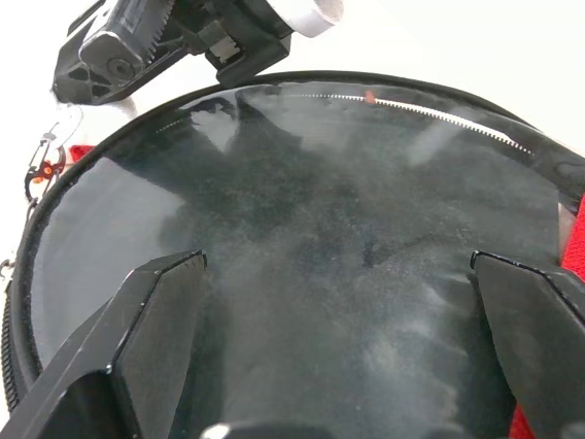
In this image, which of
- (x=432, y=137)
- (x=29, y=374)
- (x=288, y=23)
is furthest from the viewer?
(x=432, y=137)

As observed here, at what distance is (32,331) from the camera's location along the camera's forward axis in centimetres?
10.1

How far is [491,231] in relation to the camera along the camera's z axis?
0.404 ft

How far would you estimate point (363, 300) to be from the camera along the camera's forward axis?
10.9cm

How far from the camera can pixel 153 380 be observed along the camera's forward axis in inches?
2.72

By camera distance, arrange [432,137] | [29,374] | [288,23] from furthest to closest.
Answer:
[432,137] → [288,23] → [29,374]

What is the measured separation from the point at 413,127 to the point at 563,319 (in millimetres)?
112

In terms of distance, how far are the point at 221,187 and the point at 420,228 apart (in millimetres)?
69

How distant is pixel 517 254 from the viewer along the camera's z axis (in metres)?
0.115

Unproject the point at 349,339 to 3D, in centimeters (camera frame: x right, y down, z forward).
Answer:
(1.5, 3.1, 10.2)

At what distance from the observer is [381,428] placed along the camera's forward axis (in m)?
0.087

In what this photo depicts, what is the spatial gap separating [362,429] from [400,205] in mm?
73

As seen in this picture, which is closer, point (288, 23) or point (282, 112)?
point (288, 23)

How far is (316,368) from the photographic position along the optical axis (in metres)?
0.098

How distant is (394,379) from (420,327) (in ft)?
0.052

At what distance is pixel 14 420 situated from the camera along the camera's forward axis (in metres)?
0.055

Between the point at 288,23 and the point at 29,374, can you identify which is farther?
the point at 288,23

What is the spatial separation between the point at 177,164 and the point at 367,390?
10.5 centimetres

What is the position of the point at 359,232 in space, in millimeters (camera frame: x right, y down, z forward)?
(21, 4, 126)

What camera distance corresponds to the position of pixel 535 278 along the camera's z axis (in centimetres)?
7.6

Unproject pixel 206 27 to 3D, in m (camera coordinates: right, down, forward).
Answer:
(-0.028, -0.062, 0.133)

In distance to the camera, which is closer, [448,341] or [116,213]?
[448,341]

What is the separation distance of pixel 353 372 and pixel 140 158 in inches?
4.37
